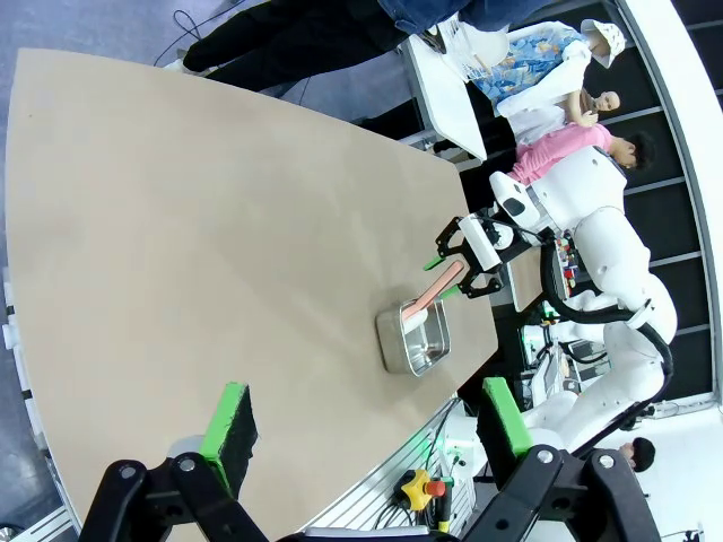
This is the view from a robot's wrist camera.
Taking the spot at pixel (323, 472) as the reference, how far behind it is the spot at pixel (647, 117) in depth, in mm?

2809 millimetres.

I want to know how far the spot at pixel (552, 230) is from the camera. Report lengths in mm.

546 millimetres.

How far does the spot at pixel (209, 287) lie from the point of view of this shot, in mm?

432 millimetres.

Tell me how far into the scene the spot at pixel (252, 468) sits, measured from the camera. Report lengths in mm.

421 millimetres.

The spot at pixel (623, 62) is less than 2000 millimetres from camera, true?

Nope.

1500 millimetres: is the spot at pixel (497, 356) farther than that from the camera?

Yep.

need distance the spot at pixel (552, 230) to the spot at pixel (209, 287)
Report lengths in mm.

465 millimetres.

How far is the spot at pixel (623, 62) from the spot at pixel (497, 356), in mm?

3738 millimetres.

